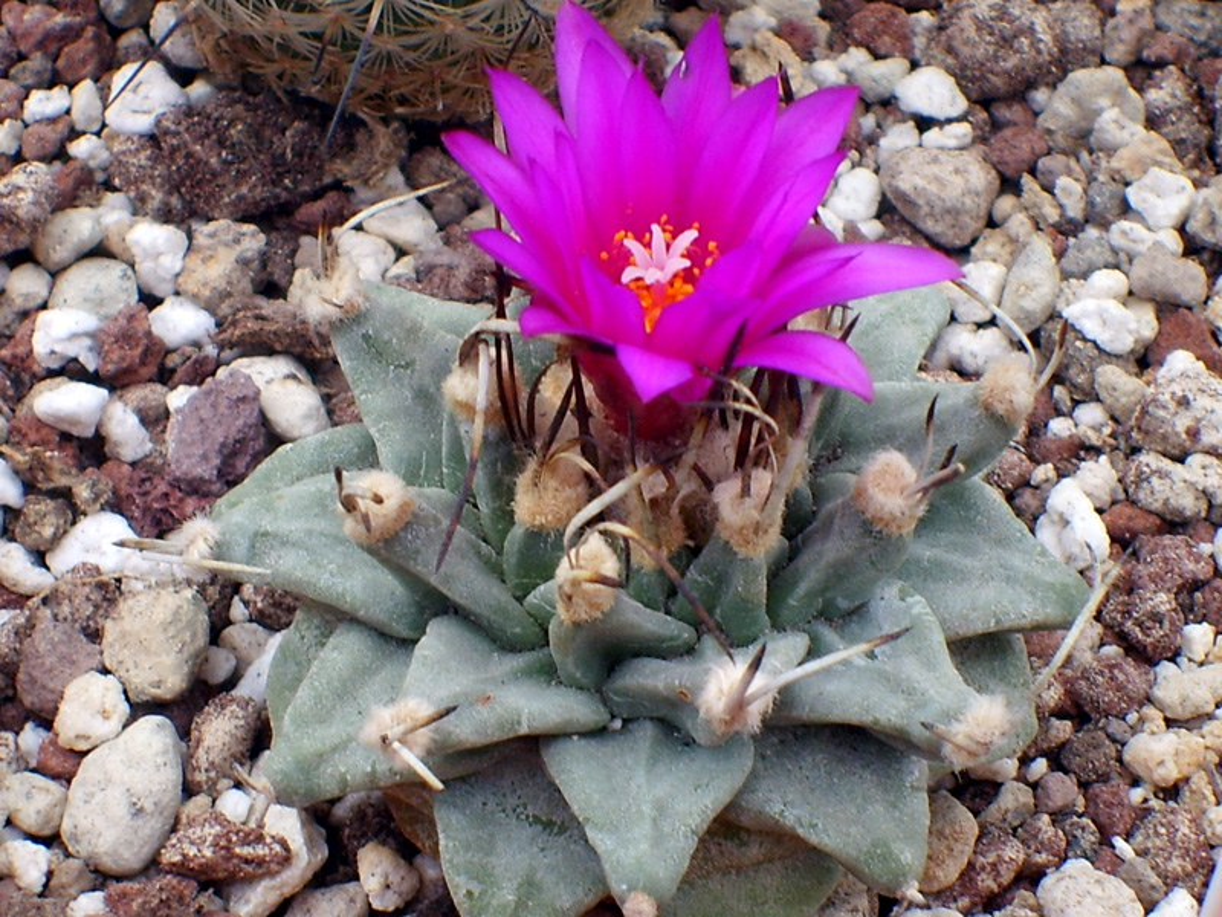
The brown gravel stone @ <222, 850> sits 15.1 cm from the camera.
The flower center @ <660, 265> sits 12.4 cm from the camera.
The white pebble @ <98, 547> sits 17.3 cm from the camera.
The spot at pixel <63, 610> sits 16.8 cm from the camera.
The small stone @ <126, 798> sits 15.4 cm from the camera.
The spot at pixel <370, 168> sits 19.8 cm from the camera.
